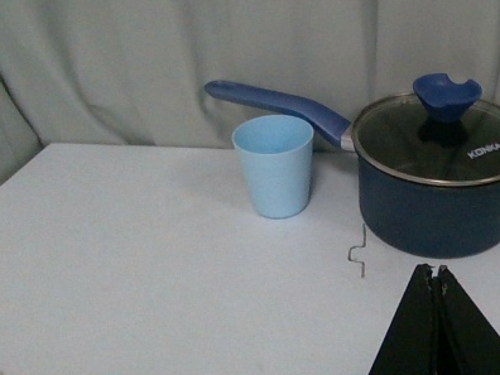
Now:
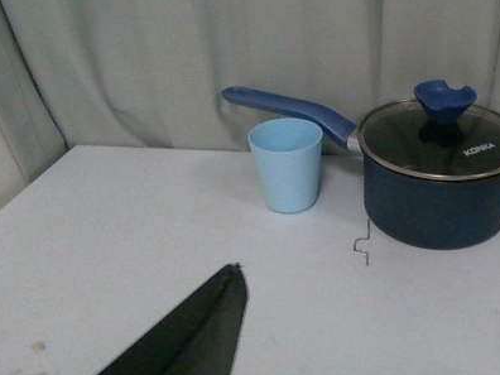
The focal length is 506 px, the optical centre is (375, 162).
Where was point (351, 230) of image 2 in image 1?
[345, 237]
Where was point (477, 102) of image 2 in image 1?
[482, 97]
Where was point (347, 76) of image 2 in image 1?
[340, 69]
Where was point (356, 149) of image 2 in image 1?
[350, 148]
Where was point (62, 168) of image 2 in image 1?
[35, 169]
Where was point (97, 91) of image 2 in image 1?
[70, 86]
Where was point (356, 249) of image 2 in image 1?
[351, 259]
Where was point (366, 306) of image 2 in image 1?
[362, 325]
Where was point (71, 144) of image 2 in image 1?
[45, 142]
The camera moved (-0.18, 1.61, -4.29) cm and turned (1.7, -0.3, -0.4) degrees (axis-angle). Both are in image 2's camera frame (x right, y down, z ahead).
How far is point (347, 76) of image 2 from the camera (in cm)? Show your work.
In image 1: (340, 69)
Lens distortion: small
With the camera's turn undone = (340, 69) rotated by (-1.7, 0.3, 0.4) degrees = (343, 84)
Parallax in y = 84 - 76 = 8 px, too small to triangulate
Depth by eye ≈ 57.1 cm
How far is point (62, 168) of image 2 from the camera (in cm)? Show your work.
In image 1: (35, 169)
Lens distortion: too large to triangulate
Depth by eye ≈ 62.3 cm
